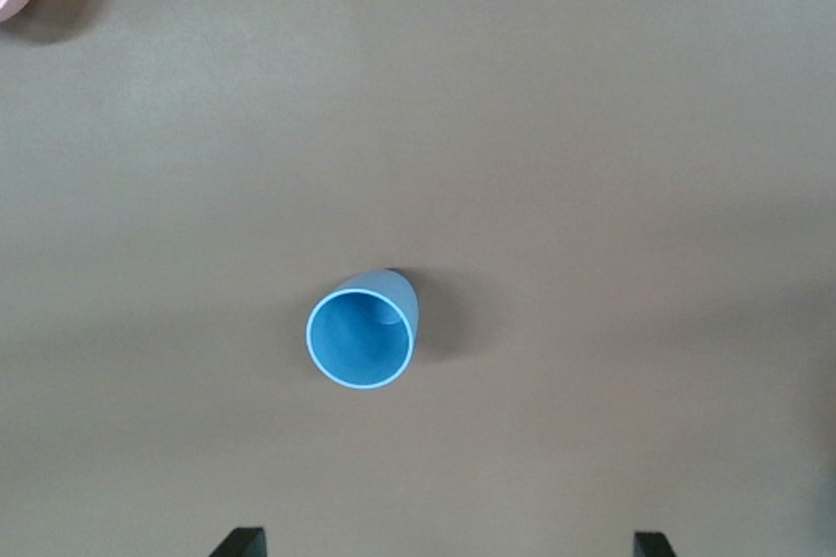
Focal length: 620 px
What does the arm have to do, in the gripper's frame, to bring its fingertips to the empty cup located at (361, 333)?
Left by 0.099 m; up by 0.007 m; forward by 0.365 m
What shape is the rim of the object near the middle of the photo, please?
Round, like a circle
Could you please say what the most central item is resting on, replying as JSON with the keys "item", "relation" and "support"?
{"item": "blue cup", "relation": "on", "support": "greyish surface"}
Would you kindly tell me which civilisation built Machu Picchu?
The Inca
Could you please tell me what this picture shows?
The picture shows an empty blue cup on a plain greyish surface, with part of a pink object in the top-left corner and two dark gripper tips at the bottom edge.
